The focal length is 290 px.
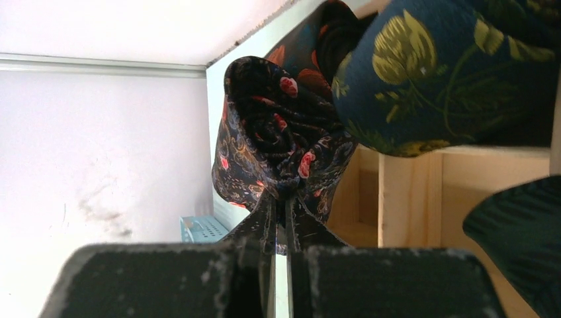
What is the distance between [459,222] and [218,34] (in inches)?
17.08

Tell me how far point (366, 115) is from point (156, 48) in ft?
1.850

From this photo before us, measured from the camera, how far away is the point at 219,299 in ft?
0.102

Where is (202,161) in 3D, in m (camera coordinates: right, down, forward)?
(-0.227, 0.007, 0.806)

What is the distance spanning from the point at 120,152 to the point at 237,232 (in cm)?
73.1

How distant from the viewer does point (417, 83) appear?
9.6 centimetres

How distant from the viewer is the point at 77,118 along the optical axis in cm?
65.4

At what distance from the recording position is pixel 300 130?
14.1 centimetres

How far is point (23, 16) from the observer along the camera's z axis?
15.26 inches

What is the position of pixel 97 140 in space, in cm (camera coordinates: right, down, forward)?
(-44.5, -4.6, 67.8)

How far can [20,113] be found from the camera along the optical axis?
0.603m

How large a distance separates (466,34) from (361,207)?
189mm

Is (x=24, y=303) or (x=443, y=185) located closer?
(x=443, y=185)

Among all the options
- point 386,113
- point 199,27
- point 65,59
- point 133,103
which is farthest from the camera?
point 133,103

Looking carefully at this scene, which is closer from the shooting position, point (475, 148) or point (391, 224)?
point (475, 148)

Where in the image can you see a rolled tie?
[278, 132]

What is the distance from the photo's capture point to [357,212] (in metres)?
0.254

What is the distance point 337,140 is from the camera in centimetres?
14.1
